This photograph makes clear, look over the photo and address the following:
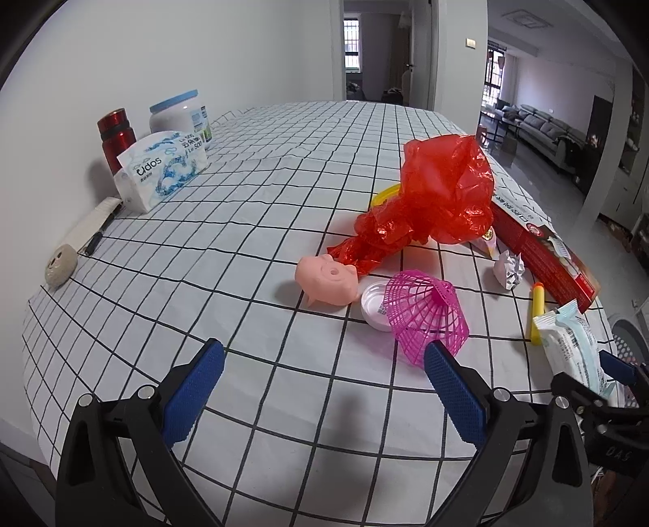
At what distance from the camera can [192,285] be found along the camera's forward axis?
0.689 feet

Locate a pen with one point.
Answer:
(99, 234)

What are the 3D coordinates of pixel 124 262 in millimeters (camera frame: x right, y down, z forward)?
(-253, -11, 239)

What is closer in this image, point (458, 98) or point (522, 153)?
point (458, 98)

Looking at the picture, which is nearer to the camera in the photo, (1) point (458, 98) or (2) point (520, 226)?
(2) point (520, 226)

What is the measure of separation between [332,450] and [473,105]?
2389mm

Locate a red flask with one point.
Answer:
(116, 138)

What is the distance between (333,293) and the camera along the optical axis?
0.177 metres

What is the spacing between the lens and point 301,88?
154.1cm

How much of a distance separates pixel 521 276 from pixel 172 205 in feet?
1.496

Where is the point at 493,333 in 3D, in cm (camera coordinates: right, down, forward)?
(13.7, 5.1, 16.4)

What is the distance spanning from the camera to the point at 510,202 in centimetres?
23.6

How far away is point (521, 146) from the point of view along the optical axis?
321.1 centimetres

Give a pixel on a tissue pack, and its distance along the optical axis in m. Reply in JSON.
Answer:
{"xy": [162, 168], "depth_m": 0.312}

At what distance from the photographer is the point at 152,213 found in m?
0.313

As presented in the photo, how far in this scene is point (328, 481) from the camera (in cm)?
10.5

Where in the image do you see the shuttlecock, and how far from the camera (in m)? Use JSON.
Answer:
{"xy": [426, 316], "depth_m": 0.175}

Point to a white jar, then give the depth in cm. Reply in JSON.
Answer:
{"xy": [181, 118], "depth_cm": 38.9}

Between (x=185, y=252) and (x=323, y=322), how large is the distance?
17.5 centimetres

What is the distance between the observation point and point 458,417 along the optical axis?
0.234 ft

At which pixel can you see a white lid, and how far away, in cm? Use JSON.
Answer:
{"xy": [375, 304], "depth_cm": 18.6}

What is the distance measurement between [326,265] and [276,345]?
6.9cm
